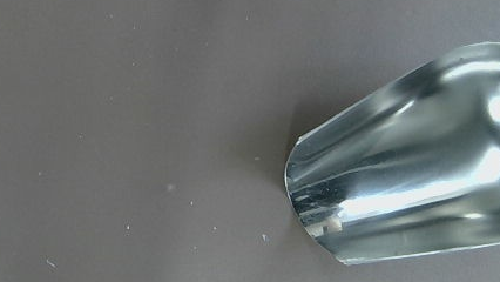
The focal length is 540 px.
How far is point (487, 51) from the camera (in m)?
0.264
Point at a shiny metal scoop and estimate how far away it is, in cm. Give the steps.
Pixel: (443, 156)
Endpoints: (424, 64), (449, 251)
Size in pixels = sqrt((449 - 424)**2 + (251 - 64)**2) = 189 px
Actual size ~ 9.5 cm
Distance = focal length * actual size / size in pixels = 540 * 9.5 / 189 = 27.1 cm
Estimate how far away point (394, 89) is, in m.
0.270
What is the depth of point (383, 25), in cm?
30.1
